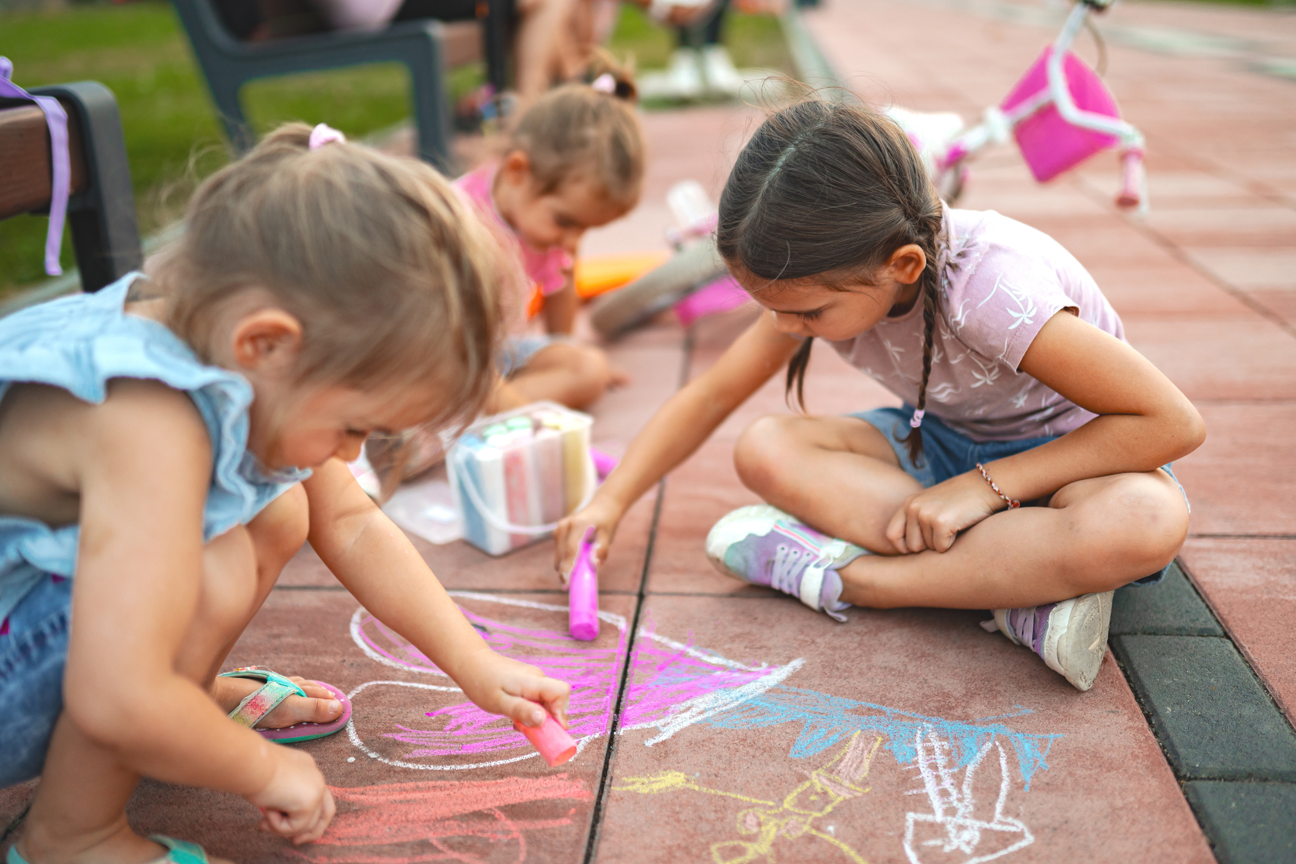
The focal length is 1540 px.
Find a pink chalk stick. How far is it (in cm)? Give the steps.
Pixel: (583, 593)
Opposite edges: (582, 639), (587, 530)
Apparent size = sqrt((587 - 582)**2 + (639 - 530)**2) = 109 px
Physical size ~ 12.2 cm
Distance from the camera = focal length * physical size / apparent size = 1540 * 12.2 / 109 = 172.4 cm
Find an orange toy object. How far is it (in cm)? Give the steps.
Pixel: (613, 271)
Opposite edges: (575, 283), (669, 254)
Apparent size = sqrt((669 - 575)**2 + (283 - 254)**2) = 98 px
Physical size ~ 18.7 cm
Distance from the camera = focal length * physical size / apparent size = 1540 * 18.7 / 98 = 293.9 cm
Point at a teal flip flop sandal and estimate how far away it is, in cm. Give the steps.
Pixel: (272, 701)
Opposite edges: (220, 676), (345, 724)
Apparent size = sqrt((345 - 220)**2 + (724 - 676)**2) = 134 px
Physical size ~ 13.2 cm
Distance from the camera = focal length * physical size / apparent size = 1540 * 13.2 / 134 = 151.7 cm
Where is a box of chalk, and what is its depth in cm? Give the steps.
Pixel: (520, 474)
Opposite edges: (464, 530), (583, 413)
Apparent size = sqrt((583 - 464)**2 + (530 - 413)**2) = 167 px
Physical size ~ 20.6 cm
Distance from the camera = focal length * physical size / apparent size = 1540 * 20.6 / 167 = 190.0 cm
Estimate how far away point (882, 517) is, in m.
1.736
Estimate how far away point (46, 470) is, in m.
1.285
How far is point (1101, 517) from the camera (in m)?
1.560
